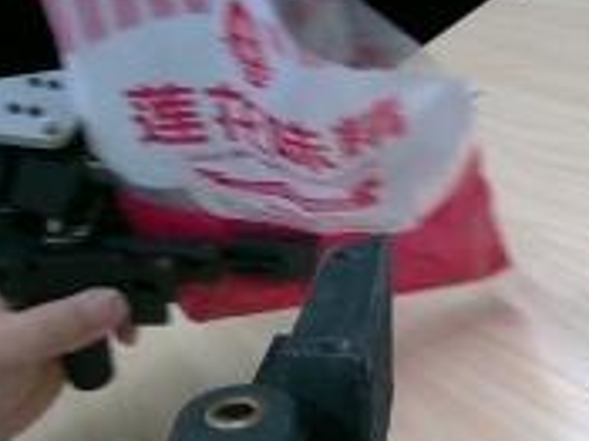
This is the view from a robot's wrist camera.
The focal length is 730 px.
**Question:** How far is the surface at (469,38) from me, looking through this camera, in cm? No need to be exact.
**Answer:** 61 centimeters

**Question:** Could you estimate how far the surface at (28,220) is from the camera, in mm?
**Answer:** 316 millimeters

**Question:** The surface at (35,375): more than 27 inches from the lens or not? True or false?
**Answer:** false

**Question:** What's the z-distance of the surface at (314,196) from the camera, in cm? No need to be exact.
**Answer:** 28 centimeters

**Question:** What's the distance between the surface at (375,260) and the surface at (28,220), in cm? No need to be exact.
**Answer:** 25 centimeters

